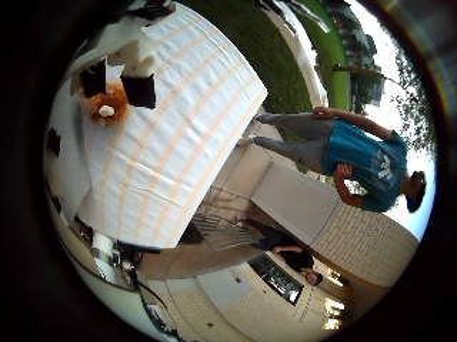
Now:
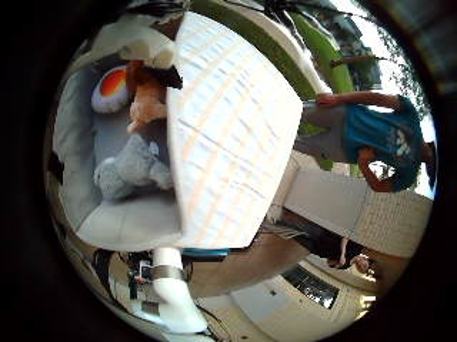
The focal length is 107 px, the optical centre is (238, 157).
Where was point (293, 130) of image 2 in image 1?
[238, 126]
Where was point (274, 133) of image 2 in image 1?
[198, 129]
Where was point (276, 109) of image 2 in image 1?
[207, 93]
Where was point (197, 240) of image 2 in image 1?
[118, 232]
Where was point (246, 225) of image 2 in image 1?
[163, 231]
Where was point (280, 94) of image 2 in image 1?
[223, 73]
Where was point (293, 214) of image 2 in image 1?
[258, 209]
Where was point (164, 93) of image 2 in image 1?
moved
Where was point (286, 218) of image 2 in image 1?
[250, 212]
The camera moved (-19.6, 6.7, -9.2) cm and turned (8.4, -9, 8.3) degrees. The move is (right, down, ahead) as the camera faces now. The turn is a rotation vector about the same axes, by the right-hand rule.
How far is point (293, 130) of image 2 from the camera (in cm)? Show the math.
In image 1: (238, 126)
Lens distortion: too large to triangulate
Estimated depth ≈ 42.1 cm
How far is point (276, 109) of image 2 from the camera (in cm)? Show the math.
In image 1: (207, 93)
Lens distortion: too large to triangulate
Estimated depth ≈ 35.9 cm
